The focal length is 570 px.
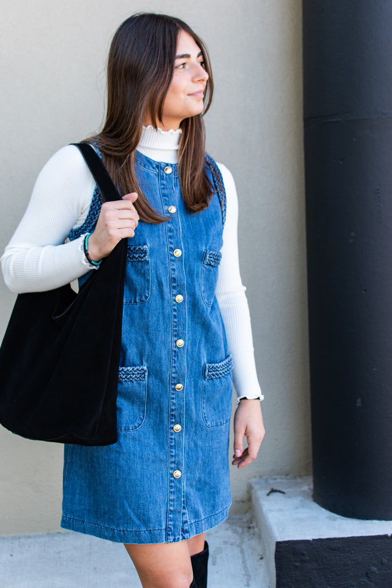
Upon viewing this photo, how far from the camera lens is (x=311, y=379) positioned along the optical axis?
237 centimetres

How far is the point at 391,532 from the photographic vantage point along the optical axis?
84.6 inches

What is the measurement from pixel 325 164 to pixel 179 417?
1160mm

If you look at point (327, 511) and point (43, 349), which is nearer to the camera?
point (43, 349)

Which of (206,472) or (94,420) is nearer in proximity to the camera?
(94,420)

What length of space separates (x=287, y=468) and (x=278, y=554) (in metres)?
0.58

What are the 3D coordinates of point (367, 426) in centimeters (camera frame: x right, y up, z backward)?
(64, -50, -216)

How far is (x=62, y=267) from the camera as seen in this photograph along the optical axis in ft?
4.82

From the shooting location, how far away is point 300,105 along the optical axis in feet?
8.39

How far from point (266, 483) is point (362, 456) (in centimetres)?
65

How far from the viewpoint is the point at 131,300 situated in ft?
5.13

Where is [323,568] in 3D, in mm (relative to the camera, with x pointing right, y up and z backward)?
(477, -1022, -2143)

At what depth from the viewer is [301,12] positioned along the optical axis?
2512 millimetres

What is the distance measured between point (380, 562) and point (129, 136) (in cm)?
178

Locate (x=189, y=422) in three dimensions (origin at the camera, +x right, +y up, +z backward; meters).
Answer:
(-0.02, -0.36, -1.60)

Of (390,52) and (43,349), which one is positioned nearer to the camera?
(43,349)

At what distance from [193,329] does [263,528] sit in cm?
123

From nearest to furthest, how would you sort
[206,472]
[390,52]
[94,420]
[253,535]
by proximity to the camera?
[94,420]
[206,472]
[390,52]
[253,535]

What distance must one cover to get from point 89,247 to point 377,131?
47.8 inches

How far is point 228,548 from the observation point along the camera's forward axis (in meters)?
2.52

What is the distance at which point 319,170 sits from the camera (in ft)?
7.24

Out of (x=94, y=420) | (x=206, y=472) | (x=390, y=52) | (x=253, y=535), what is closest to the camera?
(x=94, y=420)

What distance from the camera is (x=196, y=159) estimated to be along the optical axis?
1.77 meters
